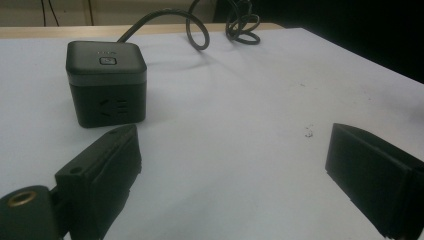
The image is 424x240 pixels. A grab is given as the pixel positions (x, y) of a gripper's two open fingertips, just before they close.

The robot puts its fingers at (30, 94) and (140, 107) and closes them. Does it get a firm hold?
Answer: No

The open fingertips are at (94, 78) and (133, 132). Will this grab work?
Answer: No

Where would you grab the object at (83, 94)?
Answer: [[57, 87], [154, 82]]

